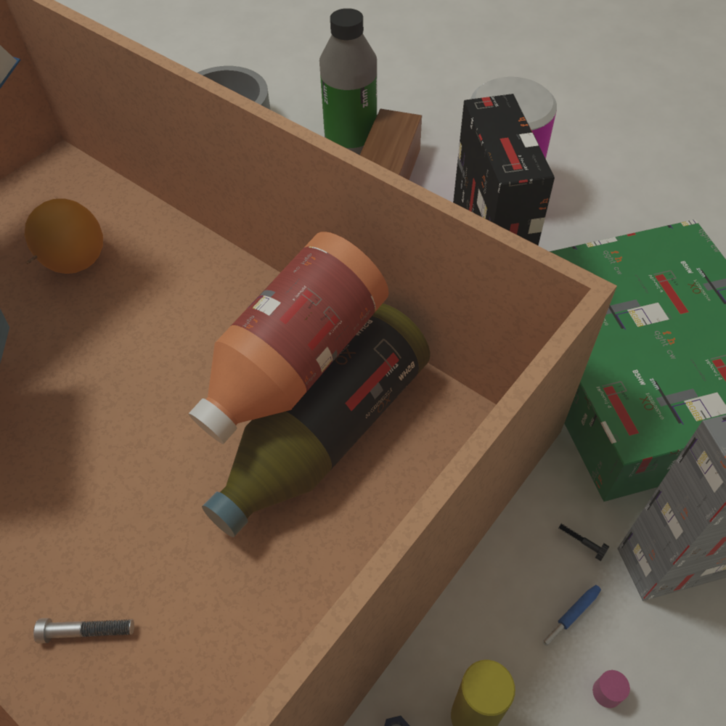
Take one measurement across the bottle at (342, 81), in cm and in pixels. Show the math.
Physical size ≈ 5.3 cm
Endpoints: (321, 81), (377, 81)
Size in the image = 377 - 321 = 56 px
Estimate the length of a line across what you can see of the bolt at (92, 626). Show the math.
Physical size ≈ 6.3 cm
Endpoints: (34, 631), (133, 623)
Size in the image = √((133 - 34)² + (631 - 623)²) = 99 px
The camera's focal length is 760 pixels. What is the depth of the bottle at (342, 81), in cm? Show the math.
Depth = focal length · physical size / size in the image = 760 · 5.3 / 56 = 71.9 cm
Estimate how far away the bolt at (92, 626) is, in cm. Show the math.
Depth = focal length · physical size / size in the image = 760 · 6.3 / 99 = 48.4 cm
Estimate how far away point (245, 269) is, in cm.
68.6
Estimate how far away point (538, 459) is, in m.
0.563
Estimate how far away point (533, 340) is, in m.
0.514
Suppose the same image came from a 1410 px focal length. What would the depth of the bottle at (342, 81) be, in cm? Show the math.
Depth = focal length · physical size / size in the image = 1410 · 5.3 / 56 = 133.4 cm
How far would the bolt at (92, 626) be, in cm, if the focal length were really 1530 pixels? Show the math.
Depth = focal length · physical size / size in the image = 1530 · 6.3 / 99 = 97.4 cm
